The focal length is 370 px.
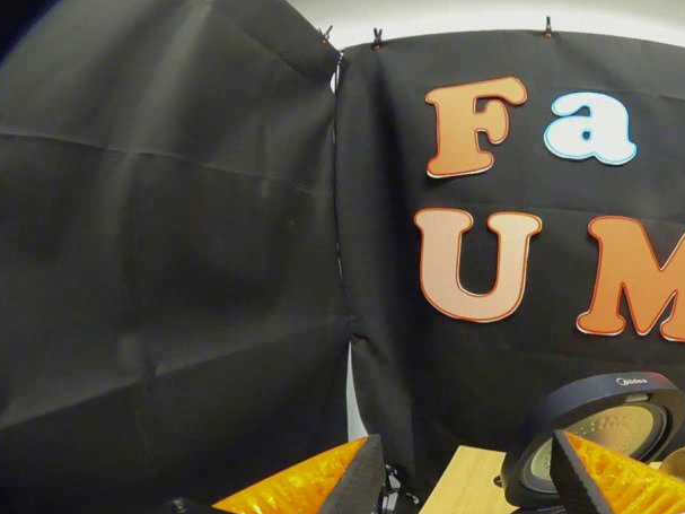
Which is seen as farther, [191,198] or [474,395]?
[474,395]

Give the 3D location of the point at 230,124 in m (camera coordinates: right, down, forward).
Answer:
(-0.265, -0.320, 0.722)

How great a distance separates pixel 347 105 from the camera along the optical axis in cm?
107.6

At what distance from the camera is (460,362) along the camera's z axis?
88.6 centimetres

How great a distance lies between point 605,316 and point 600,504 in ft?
2.632

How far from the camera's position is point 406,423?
1.051m

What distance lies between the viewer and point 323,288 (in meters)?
0.997

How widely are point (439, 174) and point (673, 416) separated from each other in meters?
0.830

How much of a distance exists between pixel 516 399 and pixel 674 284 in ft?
1.750

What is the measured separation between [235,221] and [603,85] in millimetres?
986

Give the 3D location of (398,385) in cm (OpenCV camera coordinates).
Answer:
(15.7, 45.0, 104.3)

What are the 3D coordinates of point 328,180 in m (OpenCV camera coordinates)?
(-0.050, -0.256, 1.061)

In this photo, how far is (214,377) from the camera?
24.99 inches

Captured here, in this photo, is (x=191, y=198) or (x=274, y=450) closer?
(x=191, y=198)

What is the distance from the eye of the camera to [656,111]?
59.1 centimetres

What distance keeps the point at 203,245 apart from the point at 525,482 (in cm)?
68.2

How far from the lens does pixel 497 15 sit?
84.4cm

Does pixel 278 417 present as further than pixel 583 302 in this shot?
Yes

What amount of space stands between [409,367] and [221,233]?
70.1cm

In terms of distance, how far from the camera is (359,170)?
1044 mm

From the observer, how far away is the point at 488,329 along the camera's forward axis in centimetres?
84.2
